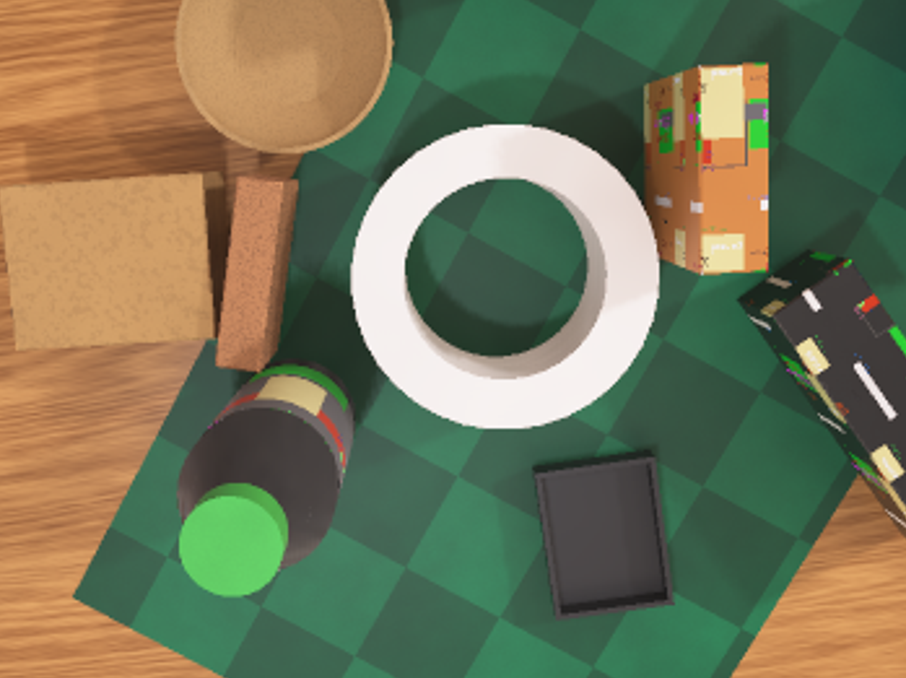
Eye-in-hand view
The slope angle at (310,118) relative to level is 39 deg.
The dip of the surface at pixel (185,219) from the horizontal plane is 0 deg.
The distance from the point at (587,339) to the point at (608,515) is 9.7 cm.
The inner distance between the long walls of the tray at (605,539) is 4.5 cm.
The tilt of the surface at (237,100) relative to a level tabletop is 39 deg.
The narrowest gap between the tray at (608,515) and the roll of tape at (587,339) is 3.0 cm.
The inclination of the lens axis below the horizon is 81 deg.
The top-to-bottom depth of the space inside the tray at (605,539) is 0.9 cm.
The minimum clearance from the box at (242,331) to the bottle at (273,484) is 0.5 cm.
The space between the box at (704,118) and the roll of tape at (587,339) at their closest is 0.5 cm.
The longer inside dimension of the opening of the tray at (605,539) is 6.0 cm.
